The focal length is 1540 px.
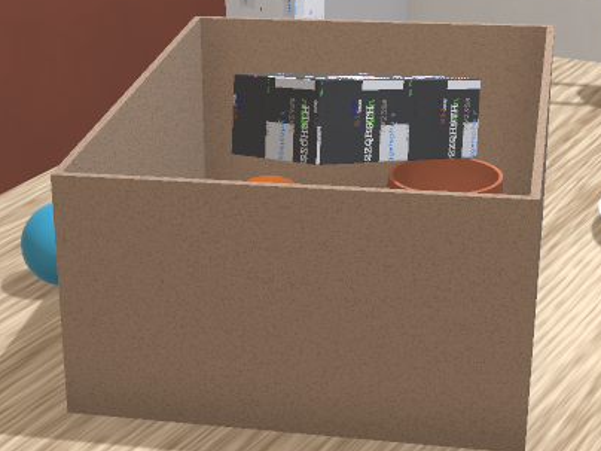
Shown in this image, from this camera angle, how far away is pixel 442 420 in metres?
0.980

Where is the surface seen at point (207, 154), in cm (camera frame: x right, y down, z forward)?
(-8.2, -6.3, 136.7)

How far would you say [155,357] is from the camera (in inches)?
39.30

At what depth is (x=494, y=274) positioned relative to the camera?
3.075 ft

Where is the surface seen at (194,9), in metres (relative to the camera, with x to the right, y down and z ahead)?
(-0.125, -0.253, 1.813)

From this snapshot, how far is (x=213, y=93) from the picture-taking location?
134.5 centimetres

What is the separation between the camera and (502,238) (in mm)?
928

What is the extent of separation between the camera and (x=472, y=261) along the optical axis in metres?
0.936

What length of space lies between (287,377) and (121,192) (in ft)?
0.522

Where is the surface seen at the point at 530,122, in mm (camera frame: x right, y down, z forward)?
(190, -85, 1309)

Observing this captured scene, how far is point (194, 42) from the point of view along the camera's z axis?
4.279ft

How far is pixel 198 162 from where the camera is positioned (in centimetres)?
134.7

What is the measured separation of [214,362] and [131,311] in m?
0.063

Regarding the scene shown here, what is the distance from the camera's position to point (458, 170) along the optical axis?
1202 mm
